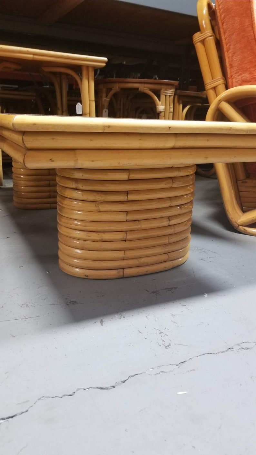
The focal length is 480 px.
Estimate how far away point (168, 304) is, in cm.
239.6
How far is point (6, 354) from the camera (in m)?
2.110
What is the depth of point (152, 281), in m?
2.567
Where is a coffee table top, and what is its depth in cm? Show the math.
Pixel: (136, 81)
Edge pixels: (95, 80), (178, 82)
Size in pixels = √((178 - 95)² + (82 - 80)²) = 83 px
Real size ≈ 73.0 cm
Depth = focal length · real size / size in pixels = 480 · 73.0 / 83 = 422.2 cm
